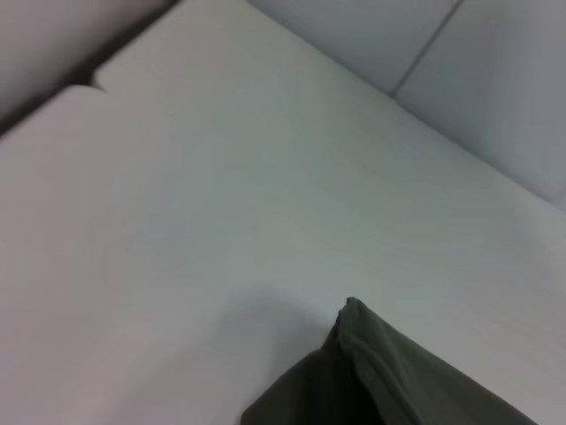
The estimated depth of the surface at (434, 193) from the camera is 72.5 cm.
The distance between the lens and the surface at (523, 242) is 77.2 cm.
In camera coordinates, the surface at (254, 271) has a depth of 38.5 cm.
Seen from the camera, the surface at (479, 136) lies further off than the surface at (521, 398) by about 60.6 cm.
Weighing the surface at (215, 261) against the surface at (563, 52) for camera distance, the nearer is the surface at (215, 261).
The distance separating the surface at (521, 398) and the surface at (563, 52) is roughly 74.0 cm.
